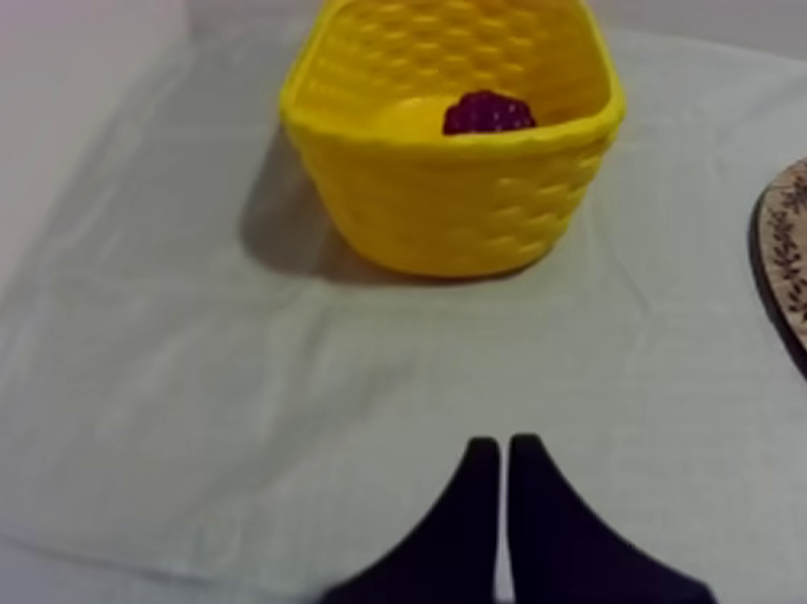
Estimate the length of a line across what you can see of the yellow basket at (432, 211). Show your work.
Real size ≈ 17.1 cm
Edge pixels: (290, 140), (614, 140)
Size in the image = 614 - 290 = 324 px
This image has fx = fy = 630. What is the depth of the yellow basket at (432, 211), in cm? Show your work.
Depth = focal length × real size / size in the image = 630 × 17.1 / 324 = 33.2 cm
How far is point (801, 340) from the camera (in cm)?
33.9
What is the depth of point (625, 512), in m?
0.286
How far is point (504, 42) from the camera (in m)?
0.465
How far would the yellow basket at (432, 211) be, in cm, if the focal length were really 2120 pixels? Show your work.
Depth = focal length × real size / size in the image = 2120 × 17.1 / 324 = 111.9 cm
